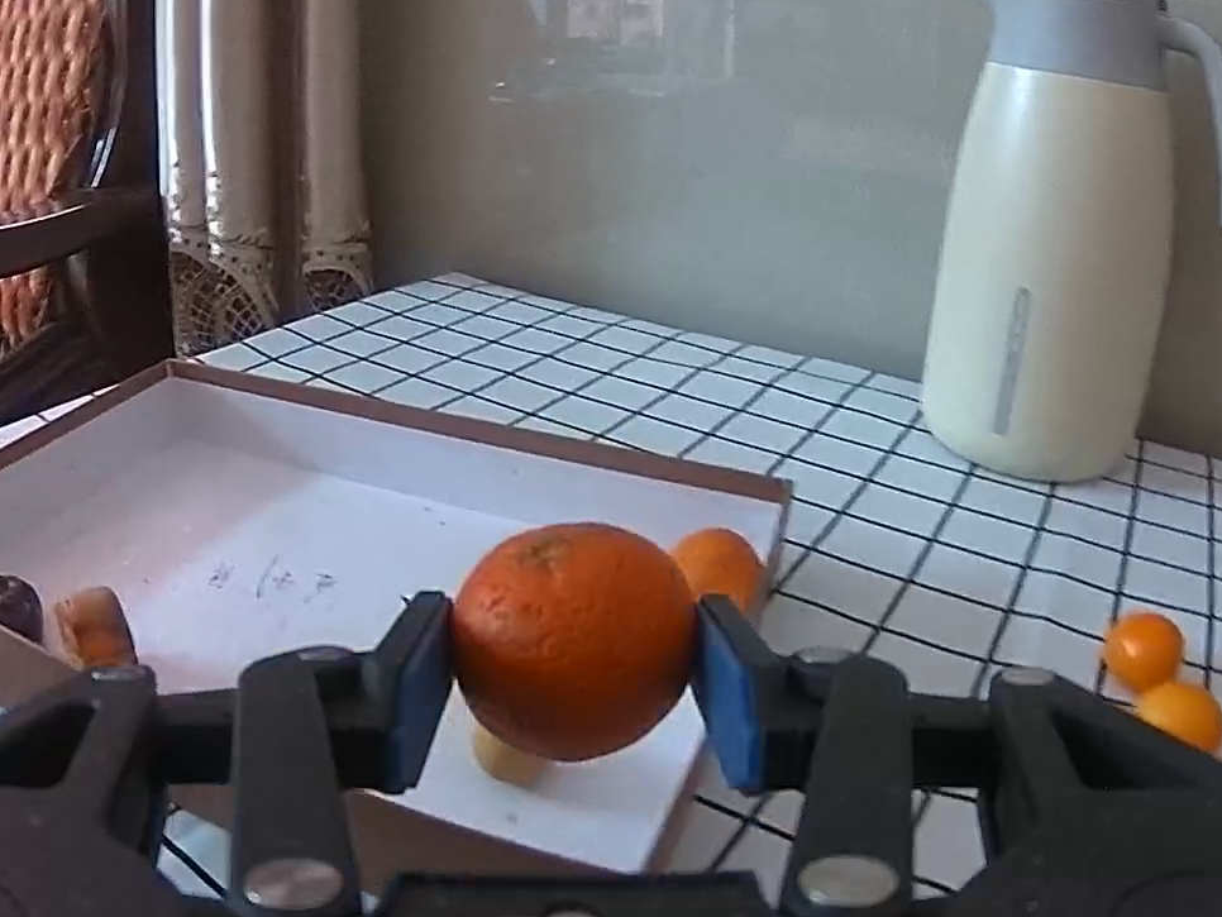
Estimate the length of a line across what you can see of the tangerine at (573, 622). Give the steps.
Actual size ≈ 3.3 cm
Opposite edges: (573, 524), (573, 760)
Apparent size = 760 − 524 = 236 px
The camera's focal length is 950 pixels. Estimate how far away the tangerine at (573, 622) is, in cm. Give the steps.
Distance from the camera = focal length × actual size / apparent size = 950 × 3.3 / 236 = 13.3 cm
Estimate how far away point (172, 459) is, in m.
0.464
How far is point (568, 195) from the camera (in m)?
0.747
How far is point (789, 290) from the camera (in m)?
0.660
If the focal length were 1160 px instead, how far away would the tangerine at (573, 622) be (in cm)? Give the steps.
Distance from the camera = focal length × actual size / apparent size = 1160 × 3.3 / 236 = 16.2 cm
